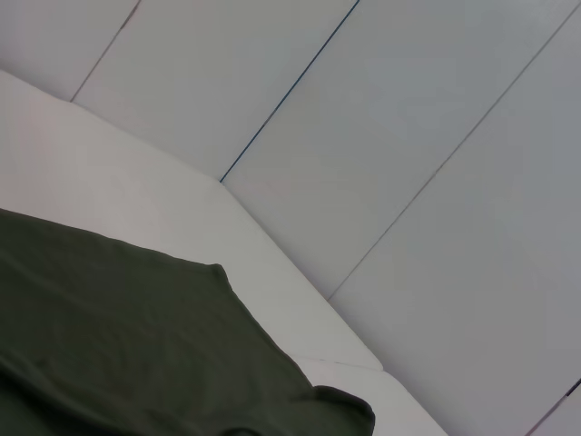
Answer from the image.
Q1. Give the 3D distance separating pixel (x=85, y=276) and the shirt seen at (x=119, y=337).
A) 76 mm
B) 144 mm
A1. A

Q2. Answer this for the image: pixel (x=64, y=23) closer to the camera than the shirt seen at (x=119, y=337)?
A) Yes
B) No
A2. B

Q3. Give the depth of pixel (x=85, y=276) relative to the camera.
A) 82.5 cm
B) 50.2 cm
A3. B

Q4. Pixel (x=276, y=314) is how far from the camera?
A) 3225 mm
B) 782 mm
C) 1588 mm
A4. B

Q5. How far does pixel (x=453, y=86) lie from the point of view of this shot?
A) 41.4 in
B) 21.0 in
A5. A

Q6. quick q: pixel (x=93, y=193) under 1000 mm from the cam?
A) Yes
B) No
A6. A

